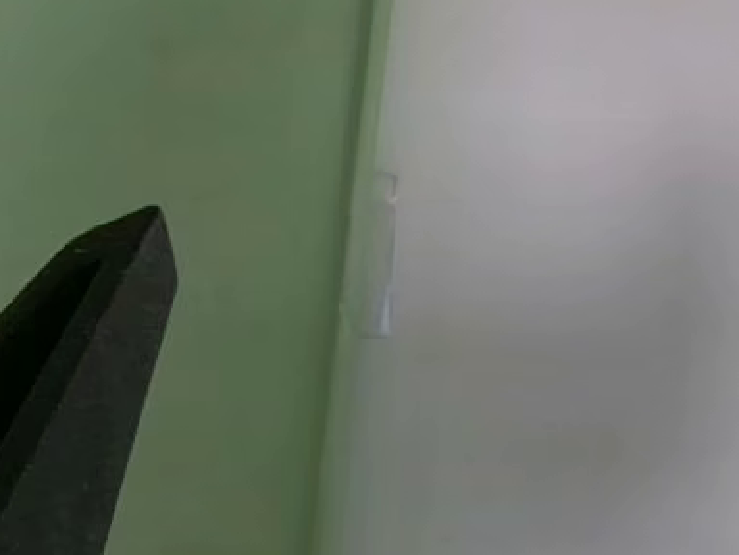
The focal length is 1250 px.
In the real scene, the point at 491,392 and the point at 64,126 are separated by 9.4 centimetres, point to point.
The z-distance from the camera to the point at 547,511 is 22.0 centimetres.
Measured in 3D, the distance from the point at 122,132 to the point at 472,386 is 8.1 centimetres.
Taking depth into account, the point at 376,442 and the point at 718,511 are 6.3 centimetres apart.
